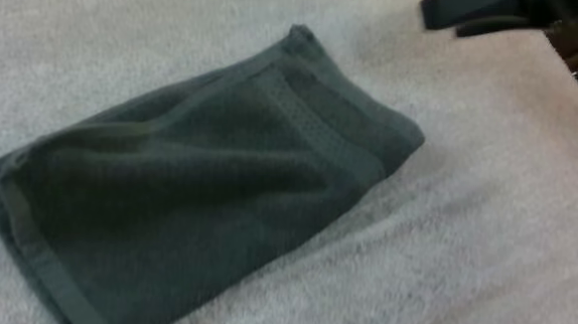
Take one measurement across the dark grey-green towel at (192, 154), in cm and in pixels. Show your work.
Physical span ≈ 12.7 cm
Edges: (154, 91), (260, 266)
Span in pixels = √((260 − 154)² + (266 − 91)²) = 205 px
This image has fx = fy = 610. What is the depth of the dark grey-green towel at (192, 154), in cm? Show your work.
Depth = focal length × physical span / span in pixels = 610 × 12.7 / 205 = 37.8 cm
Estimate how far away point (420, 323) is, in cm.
39.2
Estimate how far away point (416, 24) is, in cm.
49.6
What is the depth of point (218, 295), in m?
0.35
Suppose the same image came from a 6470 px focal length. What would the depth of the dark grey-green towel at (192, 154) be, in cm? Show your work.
Depth = focal length × physical span / span in pixels = 6470 × 12.7 / 205 = 400.8 cm
